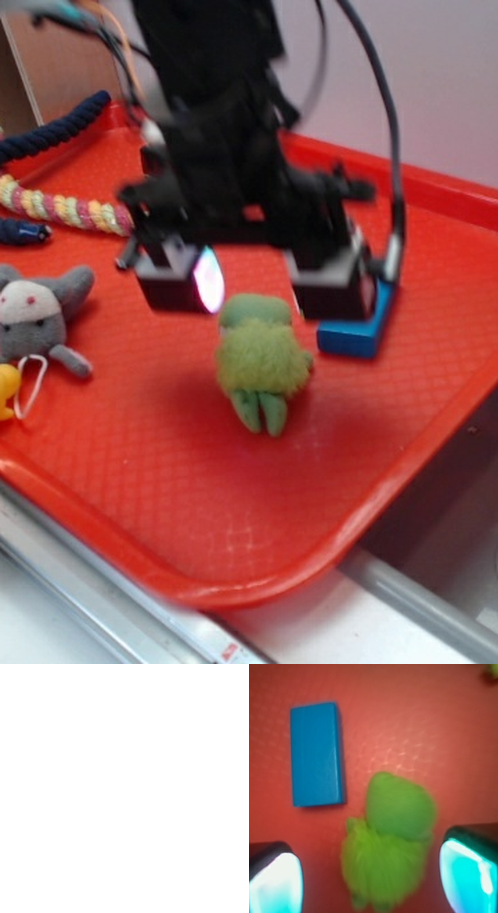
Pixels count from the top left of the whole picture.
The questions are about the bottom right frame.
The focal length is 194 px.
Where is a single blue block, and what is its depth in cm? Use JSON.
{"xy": [317, 754], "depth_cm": 11.0}
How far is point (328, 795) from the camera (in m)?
0.108
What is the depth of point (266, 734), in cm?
12.6
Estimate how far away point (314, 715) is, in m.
0.112
